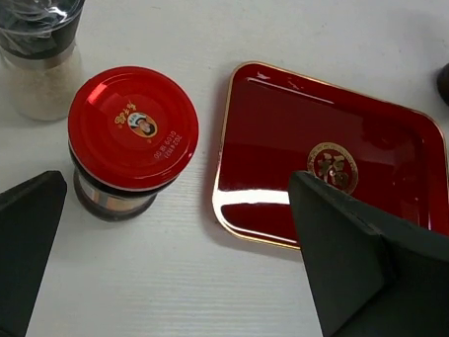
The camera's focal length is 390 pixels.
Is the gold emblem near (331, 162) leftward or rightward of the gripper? Should be right.
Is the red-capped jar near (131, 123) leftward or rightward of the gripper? Should be left.
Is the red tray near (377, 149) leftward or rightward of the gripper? Should be right.
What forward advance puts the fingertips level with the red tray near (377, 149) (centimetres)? It's 15.7 centimetres.
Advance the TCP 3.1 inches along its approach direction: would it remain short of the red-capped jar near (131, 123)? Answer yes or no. no
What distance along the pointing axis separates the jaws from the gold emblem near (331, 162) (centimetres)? I'd say 13.6 centimetres.
